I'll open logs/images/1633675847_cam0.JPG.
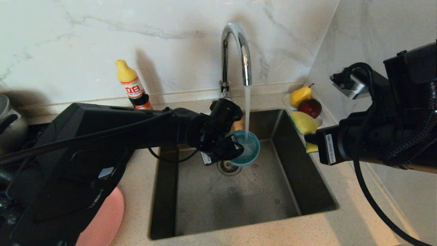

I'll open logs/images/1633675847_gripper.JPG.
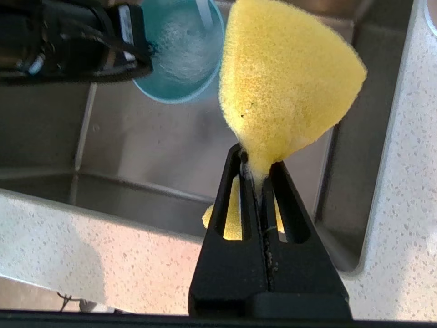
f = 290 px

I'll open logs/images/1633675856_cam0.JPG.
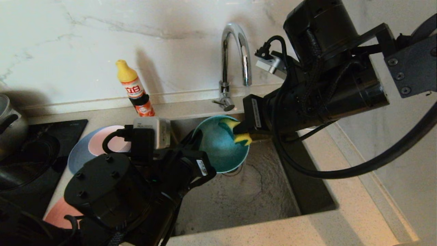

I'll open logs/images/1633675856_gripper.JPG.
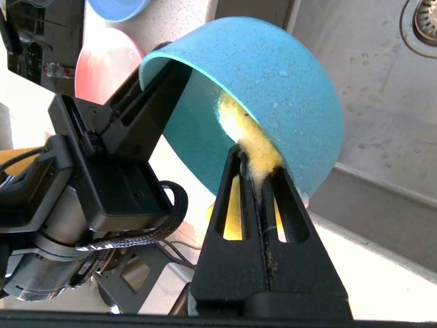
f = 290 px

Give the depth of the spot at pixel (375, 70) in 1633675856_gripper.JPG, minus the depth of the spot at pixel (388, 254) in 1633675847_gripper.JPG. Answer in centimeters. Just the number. 14.4
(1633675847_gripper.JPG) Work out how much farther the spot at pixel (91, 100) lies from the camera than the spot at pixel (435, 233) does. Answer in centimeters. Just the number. 27.4
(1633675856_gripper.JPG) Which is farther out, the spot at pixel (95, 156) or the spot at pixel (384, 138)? spot at pixel (384, 138)
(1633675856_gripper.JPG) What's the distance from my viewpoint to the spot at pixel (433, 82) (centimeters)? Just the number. 41.7
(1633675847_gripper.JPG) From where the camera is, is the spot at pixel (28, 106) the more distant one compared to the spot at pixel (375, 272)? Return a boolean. True
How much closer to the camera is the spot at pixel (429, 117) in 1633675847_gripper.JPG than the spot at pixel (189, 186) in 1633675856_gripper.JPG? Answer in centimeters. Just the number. 12.5
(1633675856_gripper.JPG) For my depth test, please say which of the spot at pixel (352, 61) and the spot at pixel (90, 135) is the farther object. spot at pixel (352, 61)
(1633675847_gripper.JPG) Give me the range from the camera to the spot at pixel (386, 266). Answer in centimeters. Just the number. 31.5
